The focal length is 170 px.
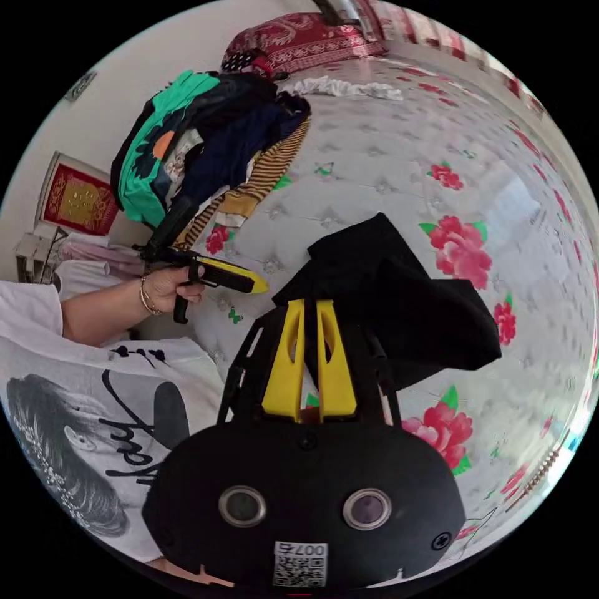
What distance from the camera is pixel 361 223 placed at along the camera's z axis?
0.307 metres

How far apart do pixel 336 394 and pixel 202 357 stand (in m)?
0.400

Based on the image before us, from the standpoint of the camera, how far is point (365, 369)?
7.1 centimetres

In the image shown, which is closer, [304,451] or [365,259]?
[304,451]

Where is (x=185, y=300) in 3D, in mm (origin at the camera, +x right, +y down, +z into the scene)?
(-187, -11, 251)

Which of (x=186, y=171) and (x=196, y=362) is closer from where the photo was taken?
(x=196, y=362)

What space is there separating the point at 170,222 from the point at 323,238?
0.269m

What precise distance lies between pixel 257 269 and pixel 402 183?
378mm

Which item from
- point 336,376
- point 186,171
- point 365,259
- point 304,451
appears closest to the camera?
point 304,451

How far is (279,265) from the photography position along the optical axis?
13.86 inches

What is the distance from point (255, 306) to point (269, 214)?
0.217 metres

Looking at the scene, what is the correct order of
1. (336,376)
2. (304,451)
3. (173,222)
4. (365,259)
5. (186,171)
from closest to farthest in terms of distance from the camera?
(304,451)
(336,376)
(173,222)
(365,259)
(186,171)

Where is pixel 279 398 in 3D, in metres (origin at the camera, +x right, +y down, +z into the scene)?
(-0.008, 0.035, 0.062)

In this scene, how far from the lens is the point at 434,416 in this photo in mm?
228

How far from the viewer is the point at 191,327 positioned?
0.424 metres

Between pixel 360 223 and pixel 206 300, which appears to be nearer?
pixel 360 223

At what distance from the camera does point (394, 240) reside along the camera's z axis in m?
0.285

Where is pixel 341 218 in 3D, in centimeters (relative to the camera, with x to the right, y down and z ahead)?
(8.4, -17.8, 32.2)

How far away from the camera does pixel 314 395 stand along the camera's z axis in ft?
0.983

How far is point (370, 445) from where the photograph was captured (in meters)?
0.041

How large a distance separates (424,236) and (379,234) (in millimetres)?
92

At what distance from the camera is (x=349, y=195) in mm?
323

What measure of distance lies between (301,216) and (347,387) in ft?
1.201
